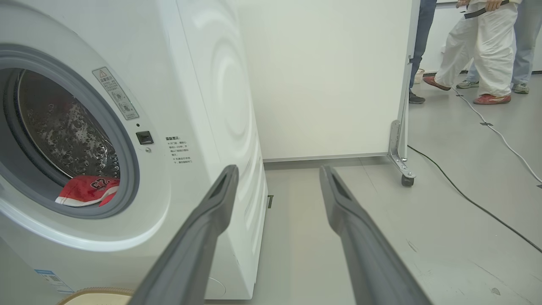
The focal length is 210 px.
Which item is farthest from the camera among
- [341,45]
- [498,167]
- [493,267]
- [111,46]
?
[498,167]

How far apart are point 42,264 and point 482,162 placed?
1.672m

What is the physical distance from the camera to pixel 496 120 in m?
1.303

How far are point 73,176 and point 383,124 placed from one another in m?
1.086

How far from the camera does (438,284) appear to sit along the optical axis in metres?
0.519

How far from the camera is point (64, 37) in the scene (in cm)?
27.0

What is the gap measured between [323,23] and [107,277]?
103.1cm

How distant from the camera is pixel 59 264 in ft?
1.676

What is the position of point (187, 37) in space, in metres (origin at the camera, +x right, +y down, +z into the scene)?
(-0.118, -0.185, 0.292)

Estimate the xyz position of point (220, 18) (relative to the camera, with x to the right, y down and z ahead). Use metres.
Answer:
(-0.103, -0.306, 0.422)

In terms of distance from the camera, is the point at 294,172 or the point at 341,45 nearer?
the point at 341,45

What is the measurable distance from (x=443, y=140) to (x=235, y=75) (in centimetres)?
126.0

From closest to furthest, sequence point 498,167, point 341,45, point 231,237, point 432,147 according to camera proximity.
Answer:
point 231,237
point 341,45
point 498,167
point 432,147

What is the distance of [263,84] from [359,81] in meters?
0.385

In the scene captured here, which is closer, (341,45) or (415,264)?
(415,264)

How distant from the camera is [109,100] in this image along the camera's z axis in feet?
1.029

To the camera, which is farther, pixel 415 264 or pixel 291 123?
pixel 291 123

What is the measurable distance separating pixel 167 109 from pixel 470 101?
2.314 metres

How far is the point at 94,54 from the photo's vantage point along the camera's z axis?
0.281 meters

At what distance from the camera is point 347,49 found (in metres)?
0.775

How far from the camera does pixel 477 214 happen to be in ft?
2.246

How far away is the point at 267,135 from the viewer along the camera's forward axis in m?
0.969
